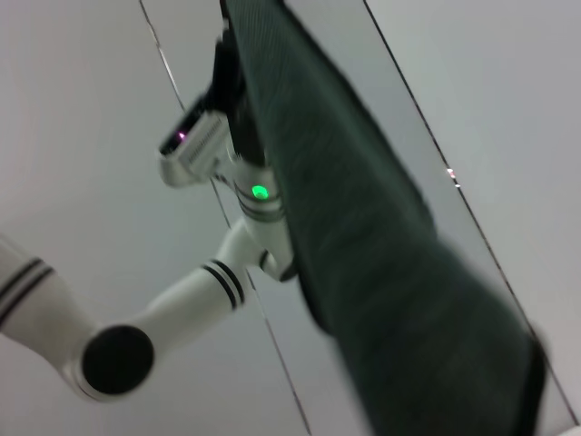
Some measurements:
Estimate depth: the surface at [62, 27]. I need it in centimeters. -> Maybe 93.4 centimetres.
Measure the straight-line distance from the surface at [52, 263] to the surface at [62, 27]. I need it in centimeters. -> approx 40.7 centimetres
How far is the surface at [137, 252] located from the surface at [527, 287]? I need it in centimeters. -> They're about 60.4 centimetres apart.
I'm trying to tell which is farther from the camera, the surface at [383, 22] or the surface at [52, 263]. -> The surface at [383, 22] is more distant.
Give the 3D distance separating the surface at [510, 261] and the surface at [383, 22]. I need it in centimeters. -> Roughly 46.5 centimetres in a straight line.
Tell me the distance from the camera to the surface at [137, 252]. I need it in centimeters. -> 83.7 centimetres, roughly.
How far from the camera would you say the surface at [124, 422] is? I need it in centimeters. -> Depth: 77.1 centimetres.
